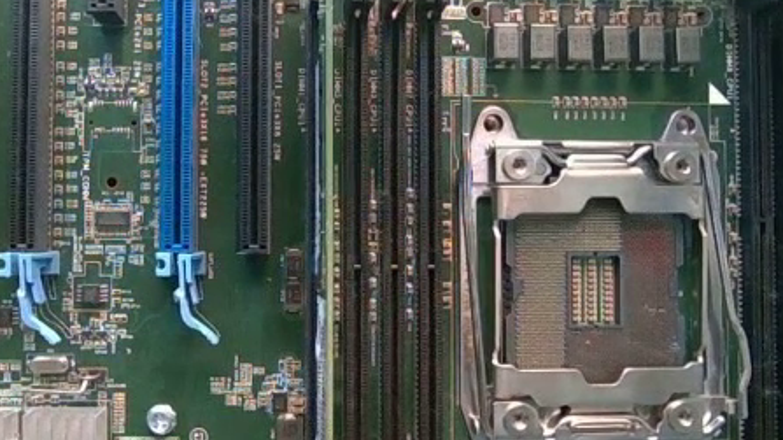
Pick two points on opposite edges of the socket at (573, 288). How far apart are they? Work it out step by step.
Real span: about 7.4 cm
Edges: (465, 291), (722, 286)
Span in the image = sqrt((722 - 465)^2 + (291 - 286)^2) = 257 px
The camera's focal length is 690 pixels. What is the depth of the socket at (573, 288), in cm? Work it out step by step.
Distance = focal length * real span / span in the image = 690 * 7.4 / 257 = 19.9 cm
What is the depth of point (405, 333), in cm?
19.1
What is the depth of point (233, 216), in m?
0.19
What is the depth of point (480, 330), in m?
0.19
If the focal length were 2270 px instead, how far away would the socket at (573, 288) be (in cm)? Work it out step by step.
Distance = focal length * real span / span in the image = 2270 * 7.4 / 257 = 65.4 cm
